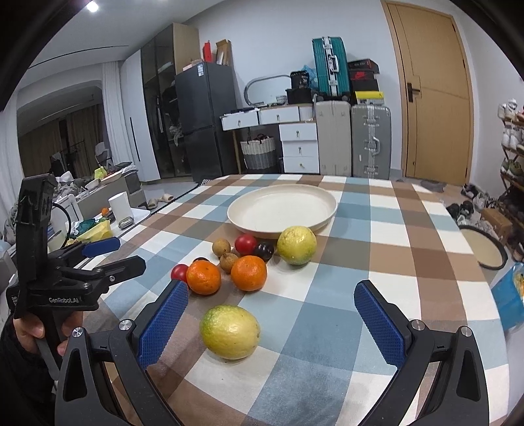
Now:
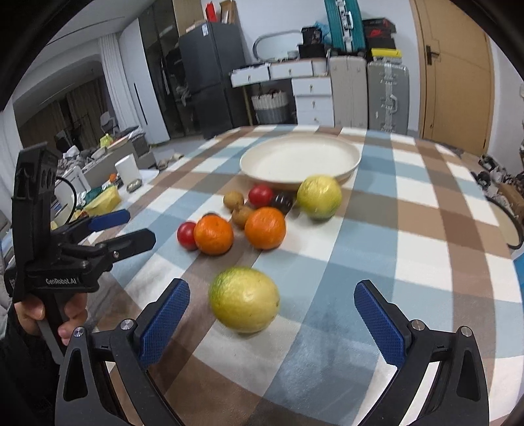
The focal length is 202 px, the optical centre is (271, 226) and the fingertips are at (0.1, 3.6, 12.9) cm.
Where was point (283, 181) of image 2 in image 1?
[265, 231]
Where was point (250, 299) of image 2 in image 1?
[235, 330]
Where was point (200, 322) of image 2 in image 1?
[191, 352]
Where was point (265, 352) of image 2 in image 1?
[248, 376]
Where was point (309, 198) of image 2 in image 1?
[287, 247]
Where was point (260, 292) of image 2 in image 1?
[243, 324]
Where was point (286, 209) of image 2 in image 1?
[267, 257]
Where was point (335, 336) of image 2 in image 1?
[310, 363]
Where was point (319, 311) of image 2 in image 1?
[296, 343]
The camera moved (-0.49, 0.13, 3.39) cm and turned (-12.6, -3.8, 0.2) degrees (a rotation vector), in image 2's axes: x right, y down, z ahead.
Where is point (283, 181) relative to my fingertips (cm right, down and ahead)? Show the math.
Same point in image 1: (265, 231)
Lens distortion: small
With the camera's turn undone = (265, 231) rotated by (12.6, 3.8, -0.2) degrees = (278, 186)
Parallax in x = 278 - 283 = -5 px, too small to triangulate
Depth by eye ≈ 26.6 cm
Right of the camera = (x - centre x) * depth / focal length = (283 - 271) * 26.6 / 202 = 1.6 cm
Down from the camera = (y - centre y) * depth / focal length = (181 - 226) * 26.6 / 202 = -5.9 cm
From the fingertips = (right, down, depth) - fingertips = (1.6, -5.9, 26.6) - (0.1, 3.6, 12.9) = (1.5, -9.5, 13.7) cm
If I closed now, would that point be between the fingertips? no
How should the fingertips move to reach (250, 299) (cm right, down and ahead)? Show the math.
Same point in image 1: (235, 330)
Lens distortion: too large to triangulate
Depth by eye ≈ 13.0 cm
Right of the camera ≈ -1.4 cm
Down from the camera ≈ 4.9 cm
From the fingertips = (right, down, depth) - fingertips = (-1.4, 4.9, 13.0) - (0.1, 3.6, 12.9) = (-1.5, 1.3, 0.1) cm
If I closed now, would that point be between the fingertips? maybe
